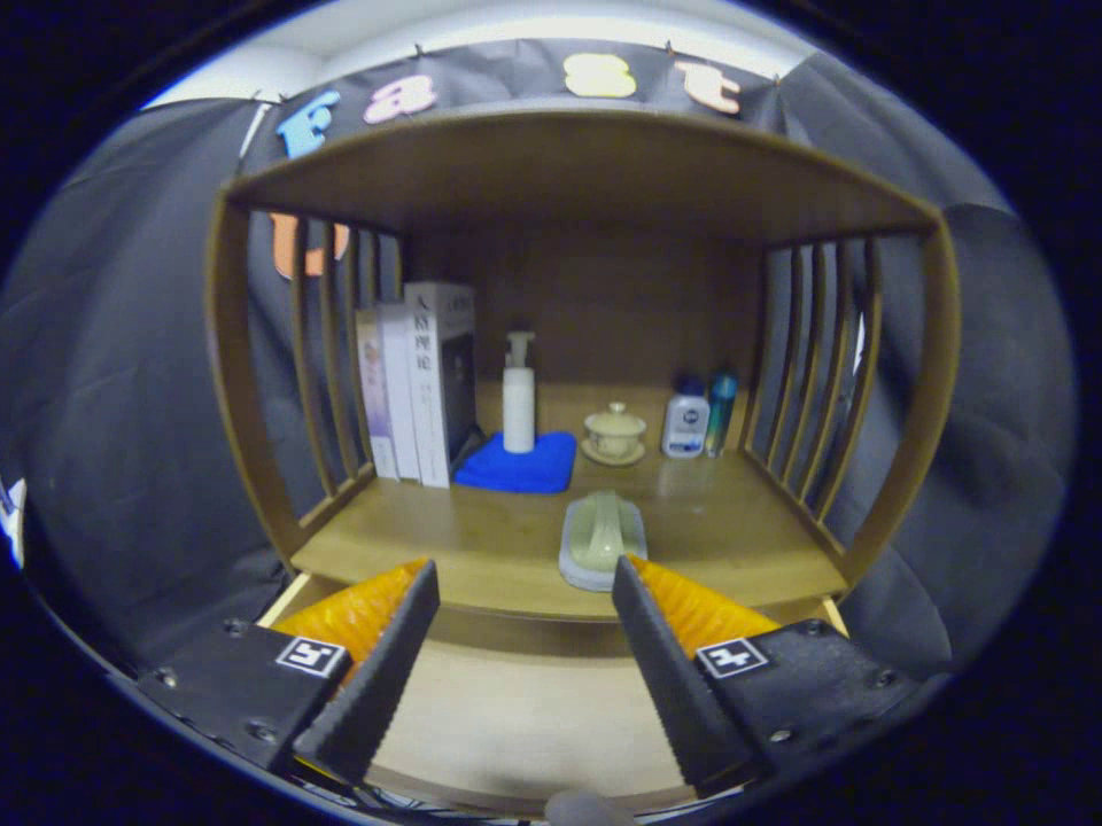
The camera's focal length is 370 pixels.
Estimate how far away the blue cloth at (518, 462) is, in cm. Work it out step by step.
Physical size ≈ 13.5 cm
Edge pixels: (465, 462), (573, 462)
Apparent size = 573 - 465 = 108 px
Distance from the camera = focal length × physical size / apparent size = 370 × 13.5 / 108 = 46.2 cm
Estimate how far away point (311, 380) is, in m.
0.322
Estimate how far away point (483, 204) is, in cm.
33.7
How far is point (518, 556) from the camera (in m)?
0.311
